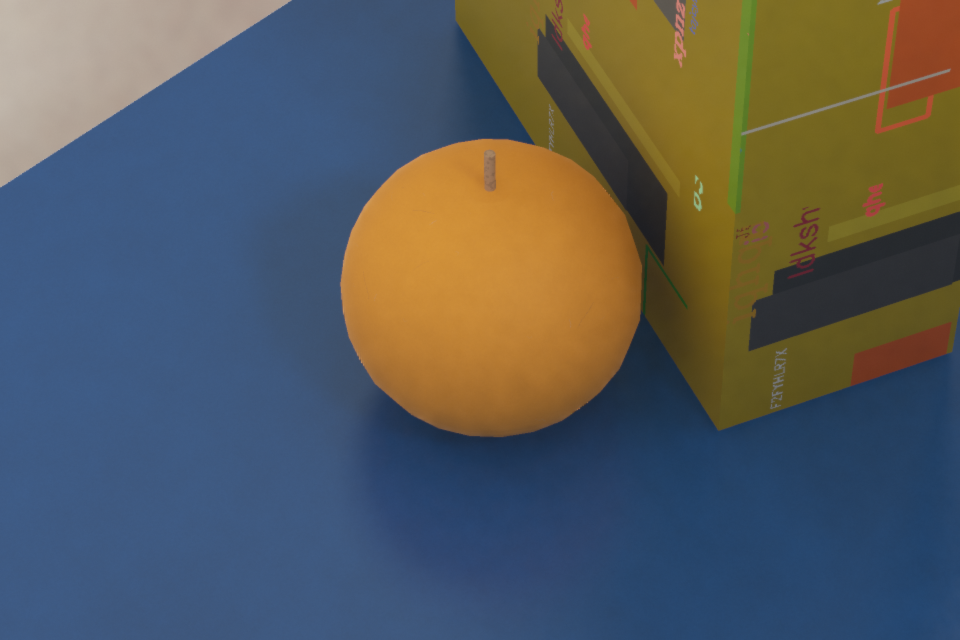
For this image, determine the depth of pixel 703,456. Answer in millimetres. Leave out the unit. 611
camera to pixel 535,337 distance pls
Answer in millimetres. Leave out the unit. 574
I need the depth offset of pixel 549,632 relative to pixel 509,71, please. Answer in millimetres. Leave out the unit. -106
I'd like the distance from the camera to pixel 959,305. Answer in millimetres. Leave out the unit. 619
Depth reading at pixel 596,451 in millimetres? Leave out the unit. 612
